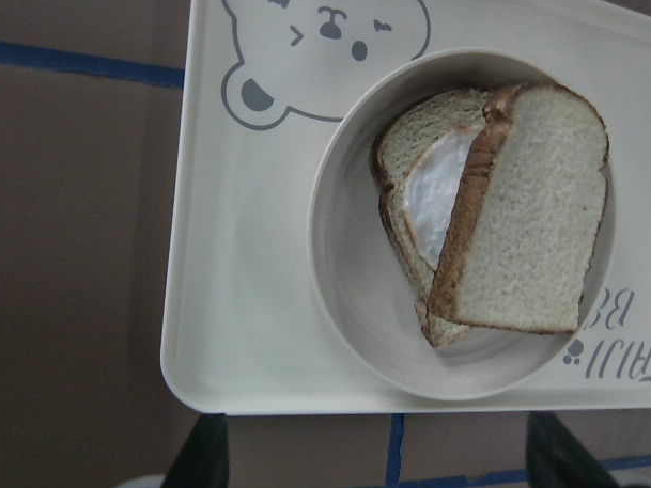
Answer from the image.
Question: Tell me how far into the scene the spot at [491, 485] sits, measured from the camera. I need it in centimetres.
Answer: About 34.7 cm

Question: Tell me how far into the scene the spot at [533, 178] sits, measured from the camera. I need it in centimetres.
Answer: About 23.9 cm

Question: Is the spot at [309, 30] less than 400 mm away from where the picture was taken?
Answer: Yep

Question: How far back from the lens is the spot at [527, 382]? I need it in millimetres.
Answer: About 333 mm

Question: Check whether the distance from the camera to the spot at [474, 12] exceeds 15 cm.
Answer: Yep

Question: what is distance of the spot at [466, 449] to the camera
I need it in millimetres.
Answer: About 337 mm

